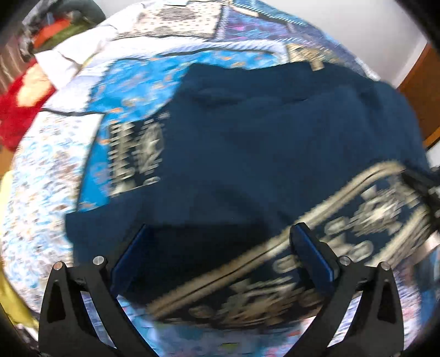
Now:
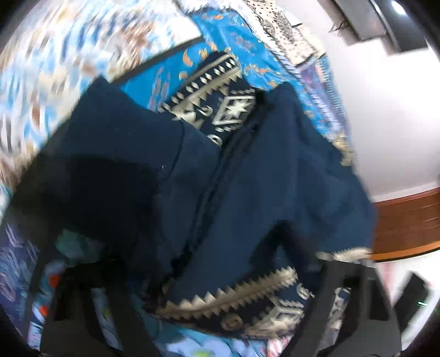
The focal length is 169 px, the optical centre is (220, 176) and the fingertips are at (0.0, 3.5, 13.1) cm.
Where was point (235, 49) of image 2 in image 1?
[131, 93]
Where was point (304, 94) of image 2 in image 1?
[219, 56]
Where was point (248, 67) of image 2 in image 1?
[151, 92]
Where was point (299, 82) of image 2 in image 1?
[208, 49]
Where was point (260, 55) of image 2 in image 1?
[157, 70]
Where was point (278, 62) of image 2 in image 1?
[178, 55]
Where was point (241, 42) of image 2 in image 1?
[132, 83]
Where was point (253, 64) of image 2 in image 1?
[155, 84]
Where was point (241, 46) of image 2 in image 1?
[134, 85]
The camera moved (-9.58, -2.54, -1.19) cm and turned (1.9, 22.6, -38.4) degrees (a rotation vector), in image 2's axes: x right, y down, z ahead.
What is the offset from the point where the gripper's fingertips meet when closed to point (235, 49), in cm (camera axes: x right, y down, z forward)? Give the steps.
In image 1: (131, 93)
Lens distortion: too large to triangulate
Depth ≈ 15.1 cm
Right of the camera ≈ 1.7 cm
Down from the camera ≈ -14.5 cm
Offset = (right, down, depth) - fingertips = (1.7, -14.5, 15.1) - (0.0, 3.5, 13.1) = (1.7, -18.0, 2.0) cm
Is that point where the fingertips would close? no
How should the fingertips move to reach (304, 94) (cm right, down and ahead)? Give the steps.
In image 1: (219, 56)
Lens distortion: large, but it has little effect on this depth
With the camera's turn undone = (219, 56) rotated by (-1.9, -22.6, 38.4) degrees = (229, 69)
Parallax in x = 229 - 304 = -75 px
Pixels from centre = 229 - 220 = 9 px
Depth = (focal length × move right - pixels from centre × move ahead) / parallax = (169 × (-9.58) - 9 × (-1.19)) / (-75) = (-1619.02 - (-10.71)) / (-75) = -1608.31 / (-75) = 21.4 cm
Right of the camera ≈ 12.9 cm
Down from the camera ≈ -12.6 cm
Offset = (right, down, depth) - fingertips = (12.9, -12.6, 21.4) - (0.0, 3.5, 13.1) = (12.9, -16.1, 8.3) cm
Is that point where the fingertips would close? no
